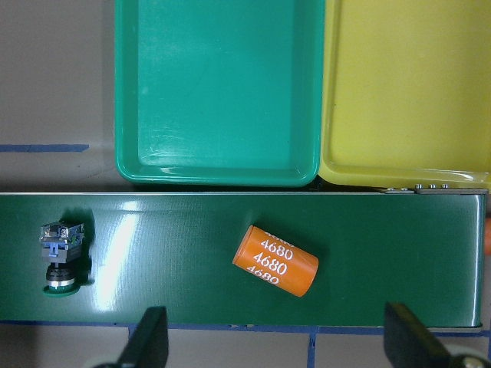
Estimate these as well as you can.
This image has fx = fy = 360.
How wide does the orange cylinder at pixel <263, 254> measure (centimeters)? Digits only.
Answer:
4.7
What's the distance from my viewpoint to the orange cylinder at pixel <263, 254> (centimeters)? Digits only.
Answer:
37.6
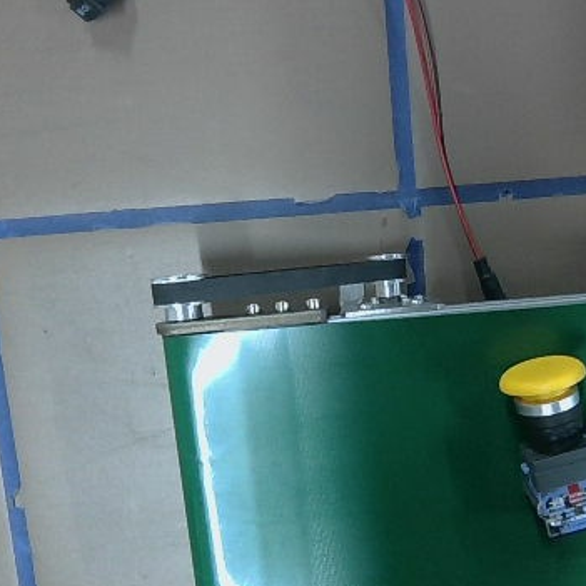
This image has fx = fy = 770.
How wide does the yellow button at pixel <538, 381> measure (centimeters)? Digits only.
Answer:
2.2
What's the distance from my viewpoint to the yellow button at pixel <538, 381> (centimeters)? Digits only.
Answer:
35.0
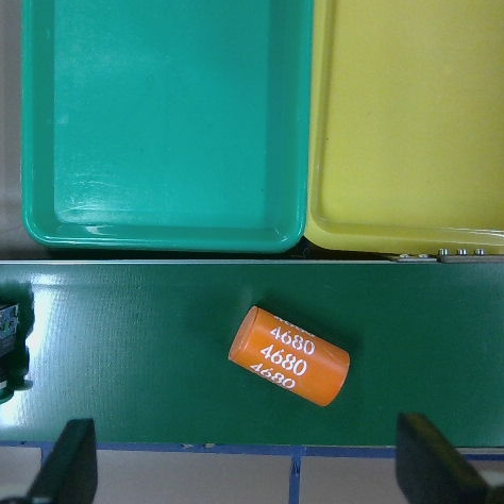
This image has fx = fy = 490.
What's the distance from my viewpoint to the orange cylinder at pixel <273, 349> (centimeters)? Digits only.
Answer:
36.8
